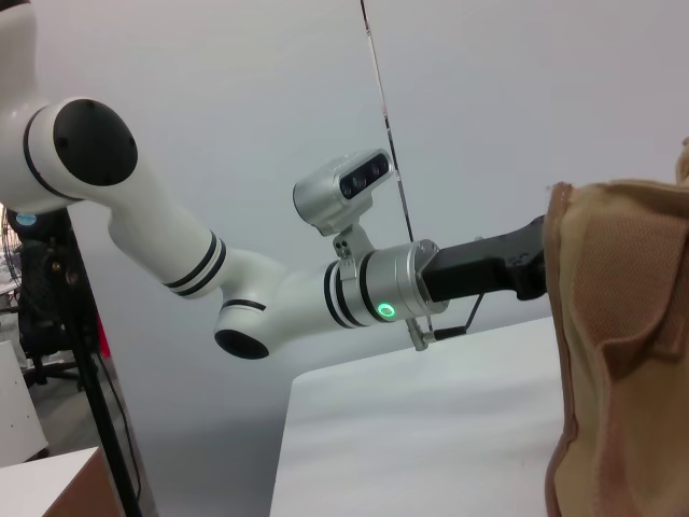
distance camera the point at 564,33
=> ~81.2 cm
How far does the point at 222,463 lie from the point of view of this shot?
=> ~91.0 cm
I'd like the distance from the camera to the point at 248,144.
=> ~84.1 cm
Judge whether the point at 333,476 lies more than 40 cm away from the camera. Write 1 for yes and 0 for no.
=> 1
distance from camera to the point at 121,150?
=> ~48.4 cm
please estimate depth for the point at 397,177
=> ~84.7 cm
